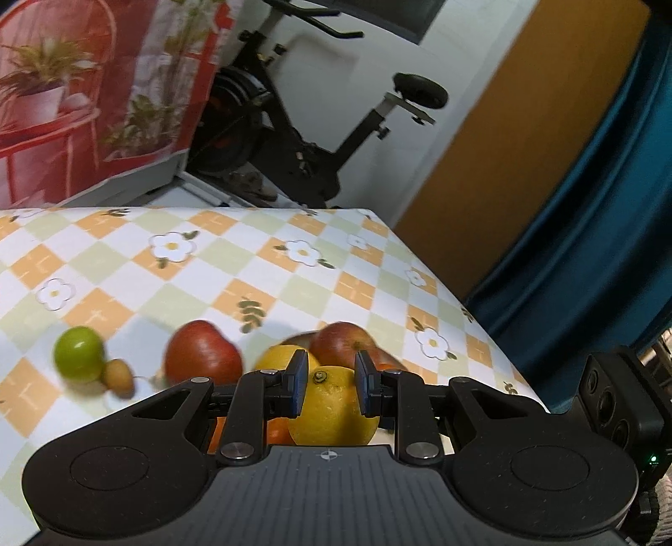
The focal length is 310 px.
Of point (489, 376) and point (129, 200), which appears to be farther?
point (129, 200)

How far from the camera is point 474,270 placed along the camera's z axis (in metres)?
0.872

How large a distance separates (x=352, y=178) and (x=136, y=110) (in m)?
0.980

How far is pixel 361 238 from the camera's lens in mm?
533

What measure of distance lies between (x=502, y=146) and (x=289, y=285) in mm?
672

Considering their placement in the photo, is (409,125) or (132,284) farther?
(409,125)

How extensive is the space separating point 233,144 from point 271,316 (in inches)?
42.73

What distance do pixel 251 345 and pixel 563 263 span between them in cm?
72.9

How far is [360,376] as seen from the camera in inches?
5.09

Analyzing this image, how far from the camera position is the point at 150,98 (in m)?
0.736

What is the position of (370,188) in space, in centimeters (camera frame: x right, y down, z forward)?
(18.8, -44.8, 141.1)

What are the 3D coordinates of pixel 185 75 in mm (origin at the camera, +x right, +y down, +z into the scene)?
(-487, -702, 801)

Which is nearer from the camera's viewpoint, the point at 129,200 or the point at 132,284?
the point at 132,284

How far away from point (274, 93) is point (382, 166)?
58.4 centimetres

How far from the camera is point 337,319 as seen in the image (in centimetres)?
36.6

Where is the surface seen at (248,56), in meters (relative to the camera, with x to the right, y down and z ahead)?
(-0.314, -0.882, 0.952)

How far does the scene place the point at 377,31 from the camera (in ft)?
3.288

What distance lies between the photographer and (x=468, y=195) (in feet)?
2.513

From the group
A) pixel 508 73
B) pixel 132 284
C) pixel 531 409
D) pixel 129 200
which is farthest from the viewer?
pixel 129 200

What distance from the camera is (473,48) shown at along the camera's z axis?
921 mm

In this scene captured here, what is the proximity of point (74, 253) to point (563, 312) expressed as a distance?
2.867 ft

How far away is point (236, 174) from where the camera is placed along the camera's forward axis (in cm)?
130.6

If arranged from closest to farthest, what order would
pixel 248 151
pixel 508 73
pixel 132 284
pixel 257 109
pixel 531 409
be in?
pixel 531 409, pixel 132 284, pixel 508 73, pixel 257 109, pixel 248 151
